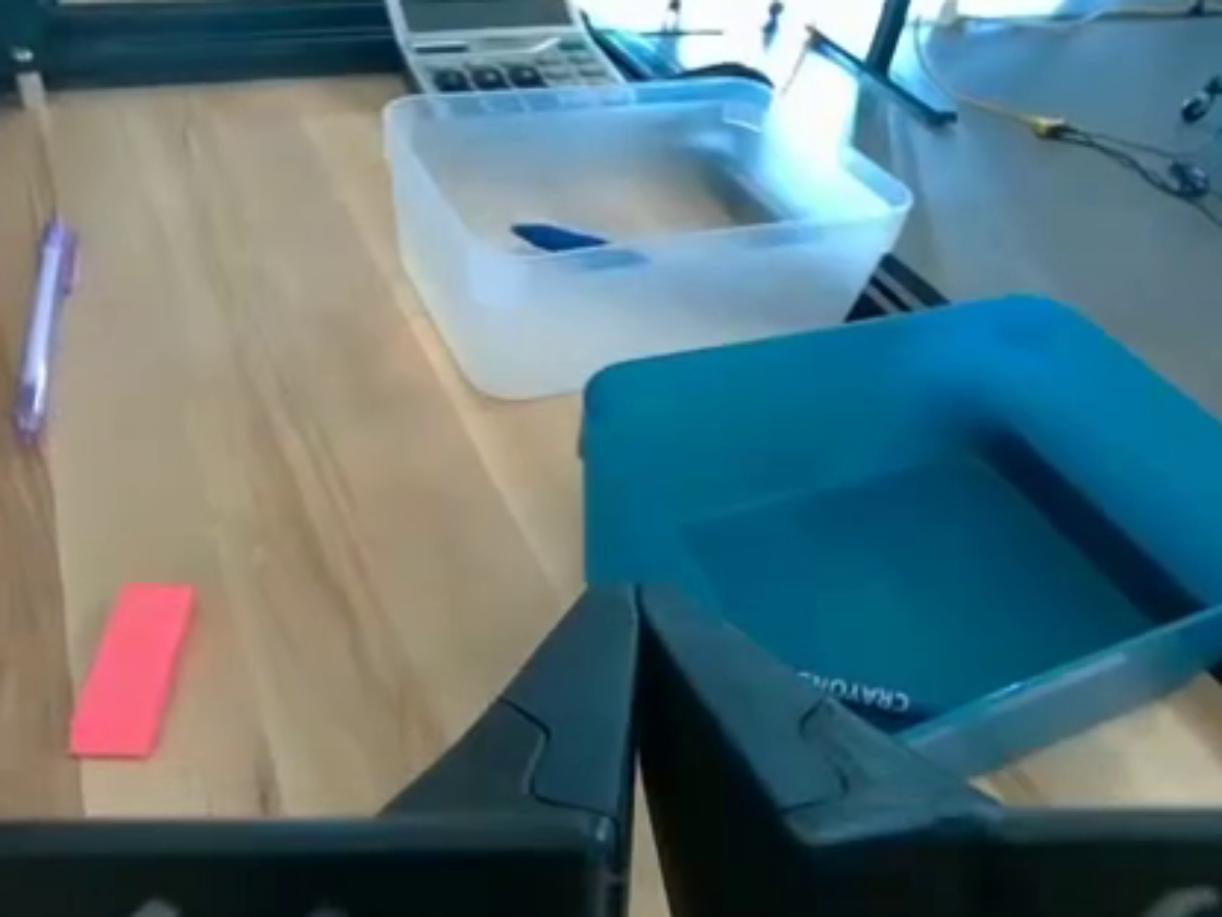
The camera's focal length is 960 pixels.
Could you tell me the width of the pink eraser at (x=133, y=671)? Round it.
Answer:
2 cm, roughly.
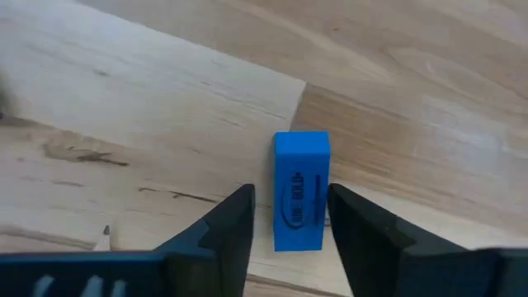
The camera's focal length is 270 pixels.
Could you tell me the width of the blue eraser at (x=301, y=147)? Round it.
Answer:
2 cm, roughly.
